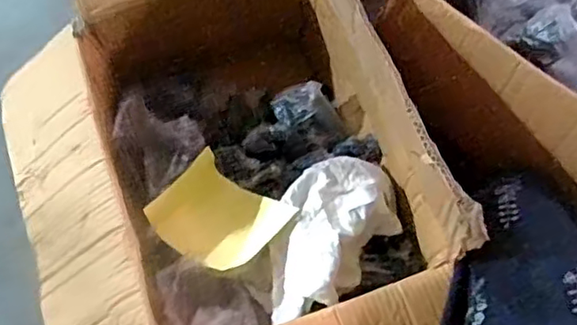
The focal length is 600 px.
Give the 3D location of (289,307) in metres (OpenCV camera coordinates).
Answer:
(0.000, 0.174, 0.735)

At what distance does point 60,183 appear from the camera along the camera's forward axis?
77.0cm

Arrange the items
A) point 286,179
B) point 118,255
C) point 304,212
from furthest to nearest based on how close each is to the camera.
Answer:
point 286,179 > point 304,212 > point 118,255

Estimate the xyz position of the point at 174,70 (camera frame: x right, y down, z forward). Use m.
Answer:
(-0.177, -0.142, 0.921)

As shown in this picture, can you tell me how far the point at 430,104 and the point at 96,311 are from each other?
461 mm

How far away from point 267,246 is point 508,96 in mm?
342

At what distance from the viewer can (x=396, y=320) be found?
0.677m

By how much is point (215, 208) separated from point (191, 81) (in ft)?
0.749

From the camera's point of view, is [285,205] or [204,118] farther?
[204,118]

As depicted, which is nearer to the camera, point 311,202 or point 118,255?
point 118,255

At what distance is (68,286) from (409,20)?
517 mm

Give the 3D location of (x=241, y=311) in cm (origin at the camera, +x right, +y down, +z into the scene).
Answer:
(-5.9, 18.6, 76.6)

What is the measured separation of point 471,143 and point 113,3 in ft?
1.718

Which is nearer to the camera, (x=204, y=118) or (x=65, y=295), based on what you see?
(x=65, y=295)

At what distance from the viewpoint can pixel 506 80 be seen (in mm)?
652

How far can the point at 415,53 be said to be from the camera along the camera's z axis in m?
0.717

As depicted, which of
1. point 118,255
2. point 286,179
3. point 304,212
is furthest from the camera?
point 286,179

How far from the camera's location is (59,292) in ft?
2.421

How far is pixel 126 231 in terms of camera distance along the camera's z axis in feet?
2.300

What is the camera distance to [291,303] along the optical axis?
28.92 inches

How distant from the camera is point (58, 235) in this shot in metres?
0.756

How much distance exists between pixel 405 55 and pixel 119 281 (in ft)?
1.401

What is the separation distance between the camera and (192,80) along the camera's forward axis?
942 mm
